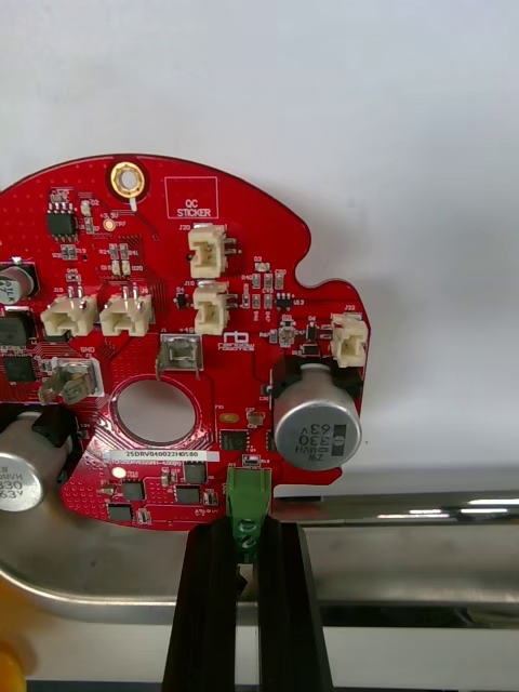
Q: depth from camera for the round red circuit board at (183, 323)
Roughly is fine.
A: Close to 10 centimetres.
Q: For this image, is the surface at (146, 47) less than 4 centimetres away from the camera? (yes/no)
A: no
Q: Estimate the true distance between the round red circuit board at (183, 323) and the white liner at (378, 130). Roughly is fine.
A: Straight line: 6 centimetres.
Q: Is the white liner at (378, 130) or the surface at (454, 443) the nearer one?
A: The white liner at (378, 130) is the nearer one.
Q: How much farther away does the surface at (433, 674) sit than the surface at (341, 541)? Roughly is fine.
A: Around 5 centimetres deeper.
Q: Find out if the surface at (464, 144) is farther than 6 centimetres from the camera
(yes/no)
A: yes
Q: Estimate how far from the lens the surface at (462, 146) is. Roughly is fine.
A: 10 centimetres or so.
